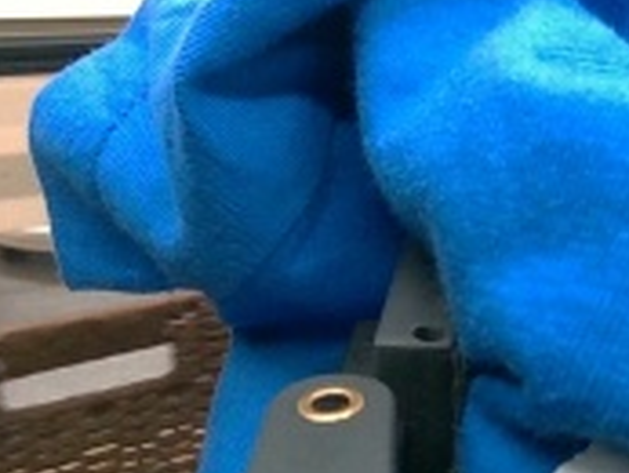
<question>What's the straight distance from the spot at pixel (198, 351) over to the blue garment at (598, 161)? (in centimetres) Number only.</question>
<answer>40</answer>
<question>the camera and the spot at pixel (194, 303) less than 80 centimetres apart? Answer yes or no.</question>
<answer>yes</answer>
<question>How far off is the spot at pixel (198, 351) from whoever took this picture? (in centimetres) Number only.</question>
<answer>45</answer>
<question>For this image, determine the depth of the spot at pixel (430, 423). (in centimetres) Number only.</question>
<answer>8</answer>
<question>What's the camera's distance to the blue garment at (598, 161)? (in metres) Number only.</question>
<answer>0.07</answer>
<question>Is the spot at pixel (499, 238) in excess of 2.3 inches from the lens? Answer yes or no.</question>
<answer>yes</answer>
